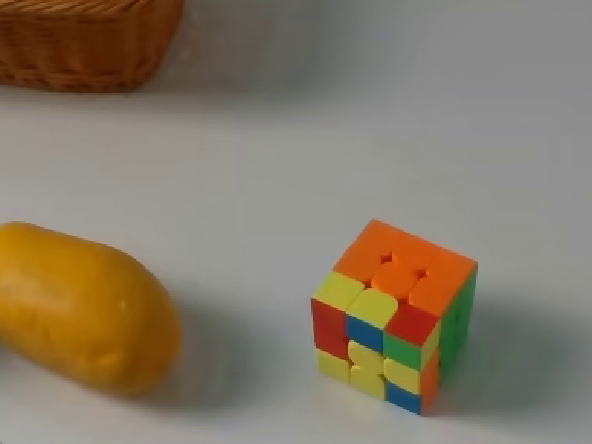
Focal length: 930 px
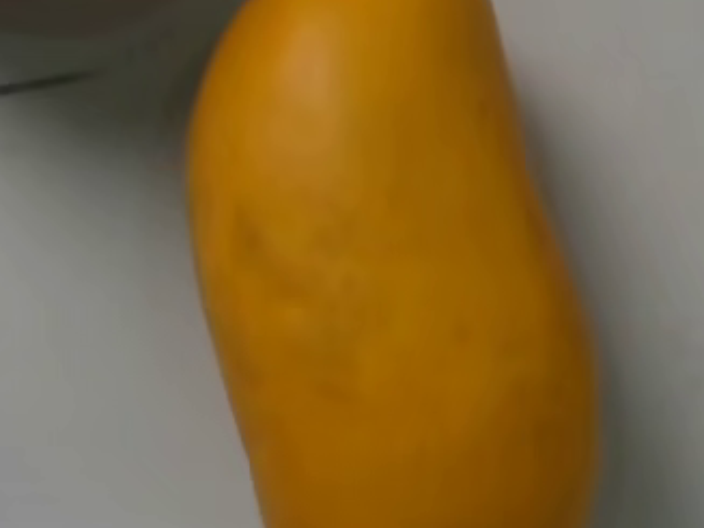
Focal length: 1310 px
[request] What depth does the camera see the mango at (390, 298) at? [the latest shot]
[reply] approx. 205 mm
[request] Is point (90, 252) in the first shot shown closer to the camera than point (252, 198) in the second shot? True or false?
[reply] false
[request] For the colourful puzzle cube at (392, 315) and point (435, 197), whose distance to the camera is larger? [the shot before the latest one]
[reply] point (435, 197)
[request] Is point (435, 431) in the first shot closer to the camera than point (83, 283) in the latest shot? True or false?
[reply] false
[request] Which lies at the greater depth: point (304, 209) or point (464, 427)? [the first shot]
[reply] point (304, 209)
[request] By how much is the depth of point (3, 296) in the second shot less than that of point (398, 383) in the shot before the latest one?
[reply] 144 mm
